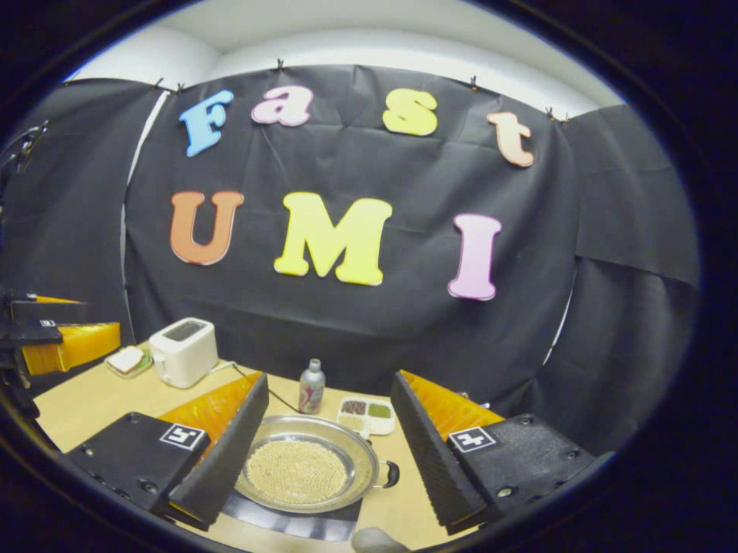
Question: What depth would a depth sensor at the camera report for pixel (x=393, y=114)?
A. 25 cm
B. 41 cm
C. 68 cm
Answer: C

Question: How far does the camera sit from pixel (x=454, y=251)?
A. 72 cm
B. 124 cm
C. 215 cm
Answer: A

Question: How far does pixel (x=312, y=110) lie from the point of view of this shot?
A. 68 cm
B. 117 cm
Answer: A

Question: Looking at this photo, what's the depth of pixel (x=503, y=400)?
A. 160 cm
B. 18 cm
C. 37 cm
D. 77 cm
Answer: D

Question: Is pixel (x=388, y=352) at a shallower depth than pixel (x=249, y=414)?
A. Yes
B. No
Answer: B

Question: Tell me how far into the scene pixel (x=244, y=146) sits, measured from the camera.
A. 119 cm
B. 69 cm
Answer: B

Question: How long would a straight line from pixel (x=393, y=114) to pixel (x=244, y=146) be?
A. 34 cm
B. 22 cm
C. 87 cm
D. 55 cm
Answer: D

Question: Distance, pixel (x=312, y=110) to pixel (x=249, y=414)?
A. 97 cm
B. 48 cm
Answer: A

